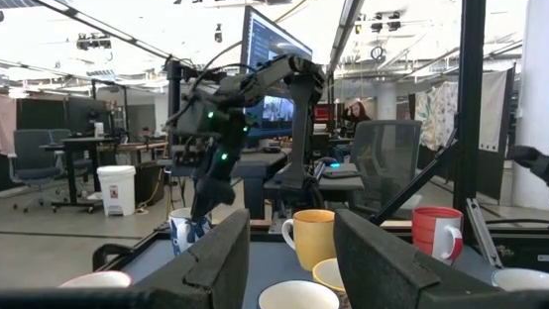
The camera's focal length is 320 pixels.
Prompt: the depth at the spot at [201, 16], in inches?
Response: Close to 170.8 inches.

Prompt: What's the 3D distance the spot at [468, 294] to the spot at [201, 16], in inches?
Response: I get 188.5 inches.

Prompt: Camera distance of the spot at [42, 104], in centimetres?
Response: The camera is 350.1 centimetres from the spot at [42, 104].

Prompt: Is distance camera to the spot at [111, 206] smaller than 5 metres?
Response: yes

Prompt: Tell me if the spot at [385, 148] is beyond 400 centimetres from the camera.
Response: no

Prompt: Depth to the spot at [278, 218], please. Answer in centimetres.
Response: Approximately 93.1 centimetres.

